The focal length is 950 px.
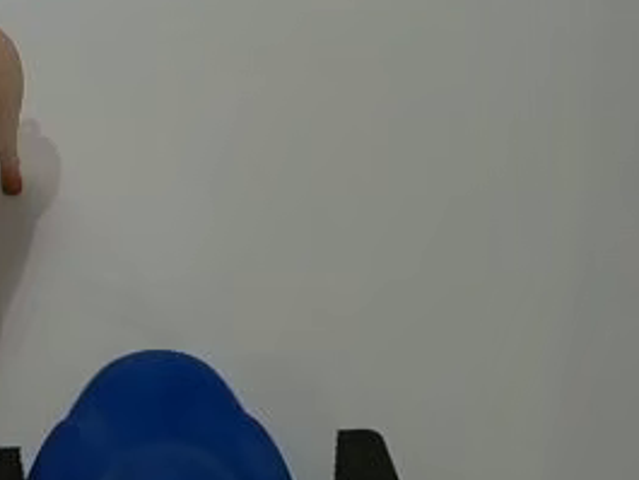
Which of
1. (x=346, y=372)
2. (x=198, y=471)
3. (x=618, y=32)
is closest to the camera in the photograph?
(x=198, y=471)

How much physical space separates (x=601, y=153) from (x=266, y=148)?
0.083 m

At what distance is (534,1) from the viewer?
0.272 metres

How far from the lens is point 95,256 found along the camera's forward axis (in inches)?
8.00

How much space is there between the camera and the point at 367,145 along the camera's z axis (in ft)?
0.769

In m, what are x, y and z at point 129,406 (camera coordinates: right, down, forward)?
(-0.032, 0.028, 0.157)

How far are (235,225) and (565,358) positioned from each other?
0.076 m

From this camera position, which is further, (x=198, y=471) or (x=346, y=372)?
(x=346, y=372)

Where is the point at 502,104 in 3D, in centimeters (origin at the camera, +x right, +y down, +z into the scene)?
(4.5, -3.4, 25.0)

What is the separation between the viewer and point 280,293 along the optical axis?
0.682 feet

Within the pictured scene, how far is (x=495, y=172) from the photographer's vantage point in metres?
0.238

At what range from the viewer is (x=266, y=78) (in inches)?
9.45

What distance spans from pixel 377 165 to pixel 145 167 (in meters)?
0.055

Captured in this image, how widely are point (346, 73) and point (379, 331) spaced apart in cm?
7.3

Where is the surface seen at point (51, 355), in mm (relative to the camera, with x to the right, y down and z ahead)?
(-55, 24, 189)

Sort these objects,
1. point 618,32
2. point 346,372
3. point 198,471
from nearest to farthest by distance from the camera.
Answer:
point 198,471
point 346,372
point 618,32

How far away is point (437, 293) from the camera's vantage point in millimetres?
216

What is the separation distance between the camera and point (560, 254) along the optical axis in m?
0.229

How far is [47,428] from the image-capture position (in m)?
0.182

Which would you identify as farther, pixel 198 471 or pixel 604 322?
pixel 604 322

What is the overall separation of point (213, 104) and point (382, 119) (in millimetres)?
42

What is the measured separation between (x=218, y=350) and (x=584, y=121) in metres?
0.115
